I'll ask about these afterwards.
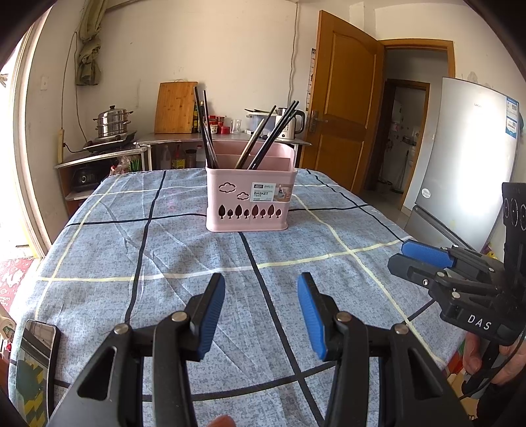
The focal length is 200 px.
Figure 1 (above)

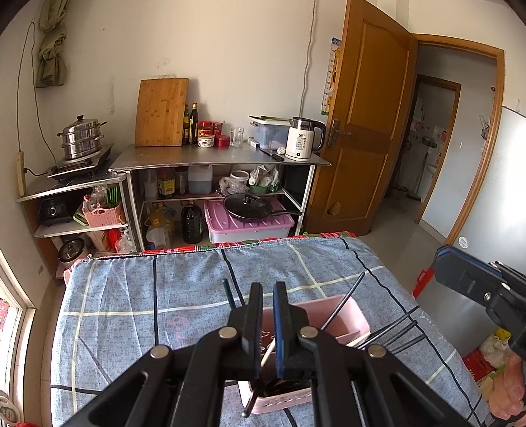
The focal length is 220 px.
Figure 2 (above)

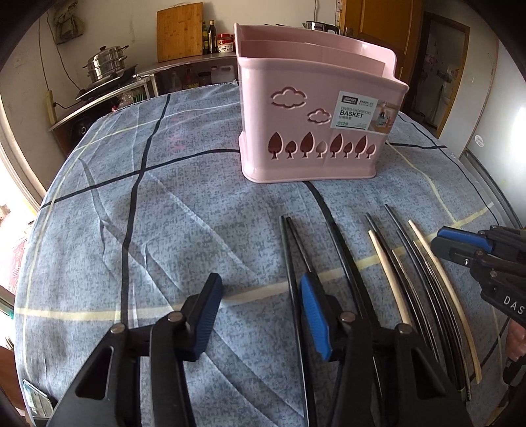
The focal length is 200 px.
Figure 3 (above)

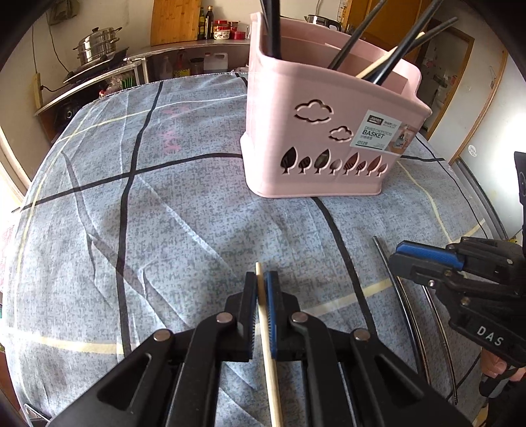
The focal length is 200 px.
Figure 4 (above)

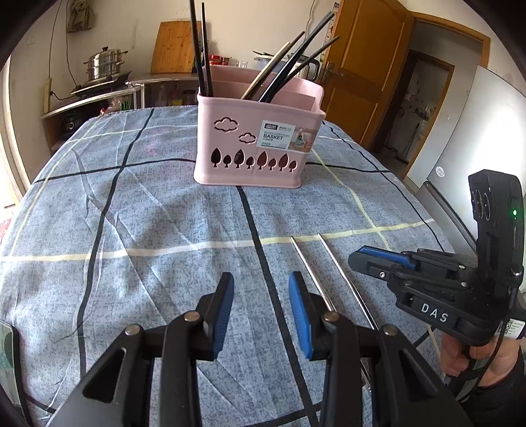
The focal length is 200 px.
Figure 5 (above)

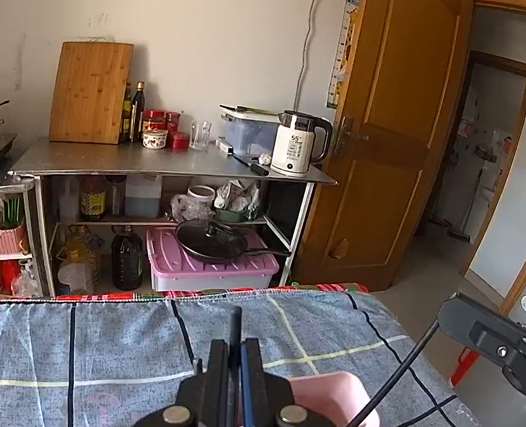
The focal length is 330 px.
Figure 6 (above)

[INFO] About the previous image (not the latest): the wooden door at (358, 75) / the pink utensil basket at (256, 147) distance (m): 1.549
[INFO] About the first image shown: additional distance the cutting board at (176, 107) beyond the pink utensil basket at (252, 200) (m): 0.930
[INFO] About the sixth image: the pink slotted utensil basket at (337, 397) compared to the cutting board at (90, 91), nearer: pink slotted utensil basket
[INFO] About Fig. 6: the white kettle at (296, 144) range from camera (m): 1.199
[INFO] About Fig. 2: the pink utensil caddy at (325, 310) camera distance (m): 0.249
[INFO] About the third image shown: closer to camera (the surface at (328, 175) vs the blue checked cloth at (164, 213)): blue checked cloth at (164, 213)
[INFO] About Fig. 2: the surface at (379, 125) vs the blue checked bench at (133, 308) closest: blue checked bench at (133, 308)
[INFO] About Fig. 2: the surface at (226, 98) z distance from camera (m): 1.282
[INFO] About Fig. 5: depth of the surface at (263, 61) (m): 1.027
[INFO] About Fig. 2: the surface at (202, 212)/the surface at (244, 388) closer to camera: surface at (244, 388)
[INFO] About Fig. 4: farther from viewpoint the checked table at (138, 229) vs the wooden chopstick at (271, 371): checked table
